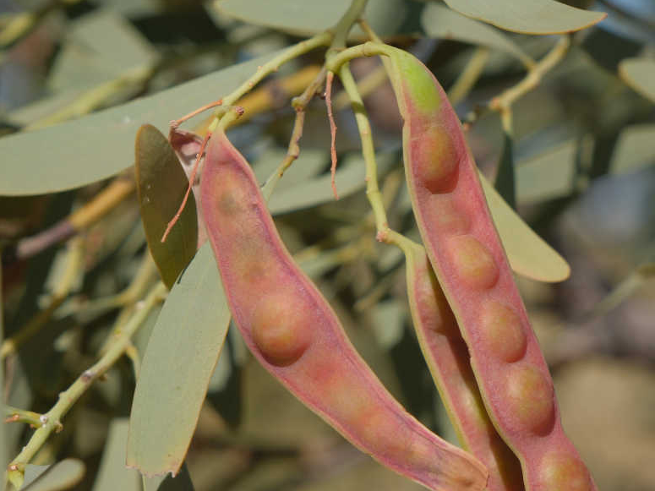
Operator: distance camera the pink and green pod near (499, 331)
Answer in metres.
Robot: 0.164 meters
